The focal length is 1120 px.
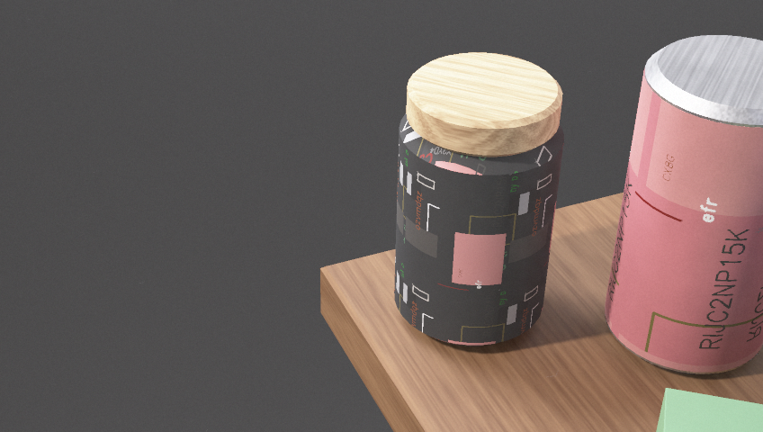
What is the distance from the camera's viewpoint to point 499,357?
1.501 ft

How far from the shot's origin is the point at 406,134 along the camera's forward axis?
427 mm

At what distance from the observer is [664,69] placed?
0.405 m

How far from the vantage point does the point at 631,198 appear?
43.1 centimetres

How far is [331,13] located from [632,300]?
187.9 centimetres

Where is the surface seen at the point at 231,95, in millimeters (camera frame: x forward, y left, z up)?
(1972, 264, 212)

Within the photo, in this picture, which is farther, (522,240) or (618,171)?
(618,171)

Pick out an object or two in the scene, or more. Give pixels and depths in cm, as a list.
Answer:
- jar (476, 196): 41.4 cm

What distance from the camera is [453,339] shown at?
45.4 centimetres

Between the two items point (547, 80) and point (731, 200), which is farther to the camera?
point (547, 80)

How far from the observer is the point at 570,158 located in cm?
181.7

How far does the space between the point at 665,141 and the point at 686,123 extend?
1.3cm

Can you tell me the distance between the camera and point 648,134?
16.13 inches

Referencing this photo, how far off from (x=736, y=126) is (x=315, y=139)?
1491 millimetres

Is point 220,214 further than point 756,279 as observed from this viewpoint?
Yes

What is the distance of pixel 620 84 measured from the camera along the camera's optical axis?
6.669ft

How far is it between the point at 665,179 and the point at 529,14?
1917 mm

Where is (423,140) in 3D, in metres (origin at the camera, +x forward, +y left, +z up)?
(0.419, -0.016, 0.028)
